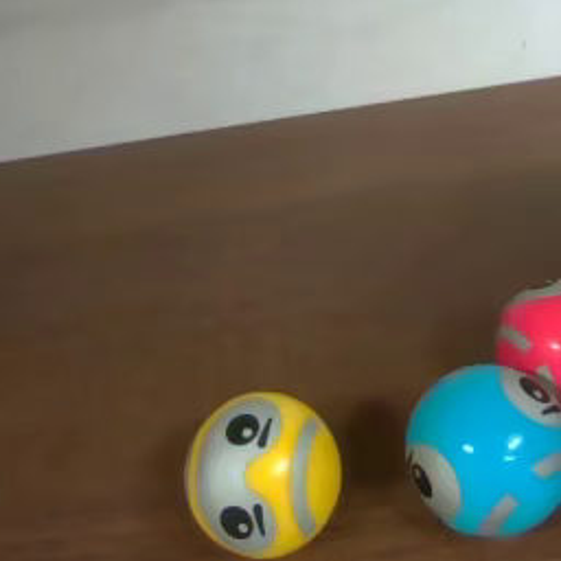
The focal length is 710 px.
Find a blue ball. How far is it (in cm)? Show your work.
Location: (487, 450)
Edges: (489, 364), (489, 535)
Size in the image = 535 - 364 = 171 px
Real size ≈ 5.7 cm
Depth = focal length × real size / size in the image = 710 × 5.7 / 171 = 23.7 cm
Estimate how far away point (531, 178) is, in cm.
47.3
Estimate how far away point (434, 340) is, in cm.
35.6
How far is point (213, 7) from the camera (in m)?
0.590
